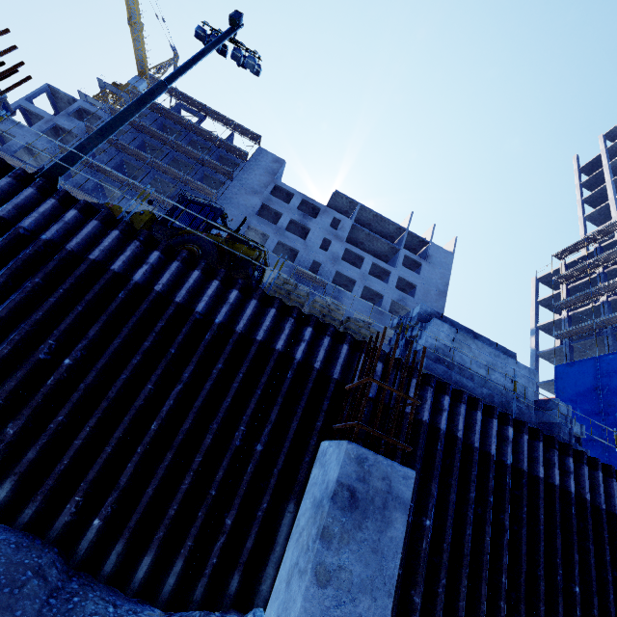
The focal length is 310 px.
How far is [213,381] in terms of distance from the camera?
21.2 feet

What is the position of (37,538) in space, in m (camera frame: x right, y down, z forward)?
(-4.20, 3.55, 4.77)

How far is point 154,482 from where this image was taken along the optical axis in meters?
5.49

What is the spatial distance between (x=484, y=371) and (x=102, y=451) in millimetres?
9983

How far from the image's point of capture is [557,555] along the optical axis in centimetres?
719

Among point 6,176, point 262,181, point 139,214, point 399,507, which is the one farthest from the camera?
point 262,181

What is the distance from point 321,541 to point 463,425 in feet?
23.3

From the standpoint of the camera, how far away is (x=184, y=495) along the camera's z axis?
18.2 feet

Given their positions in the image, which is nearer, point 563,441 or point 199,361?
point 199,361

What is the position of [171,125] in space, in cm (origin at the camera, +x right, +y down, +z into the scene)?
(-1759, -2339, 3950)

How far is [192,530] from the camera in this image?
17.6ft

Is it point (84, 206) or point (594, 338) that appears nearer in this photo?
point (84, 206)

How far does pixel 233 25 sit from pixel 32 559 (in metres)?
17.3

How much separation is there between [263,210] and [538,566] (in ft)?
132

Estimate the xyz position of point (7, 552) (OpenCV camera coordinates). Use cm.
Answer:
(-418, 339, 428)

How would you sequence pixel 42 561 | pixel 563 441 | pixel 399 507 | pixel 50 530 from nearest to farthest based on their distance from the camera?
1. pixel 399 507
2. pixel 42 561
3. pixel 50 530
4. pixel 563 441

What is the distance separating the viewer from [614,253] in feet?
107

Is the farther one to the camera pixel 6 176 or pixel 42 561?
pixel 6 176

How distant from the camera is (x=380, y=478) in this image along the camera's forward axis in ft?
7.61

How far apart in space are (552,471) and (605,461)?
24.9 m

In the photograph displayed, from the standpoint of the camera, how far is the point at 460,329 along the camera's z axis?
35.3 feet

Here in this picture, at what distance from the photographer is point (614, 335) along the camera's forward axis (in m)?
30.3

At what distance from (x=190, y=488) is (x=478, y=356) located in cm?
873
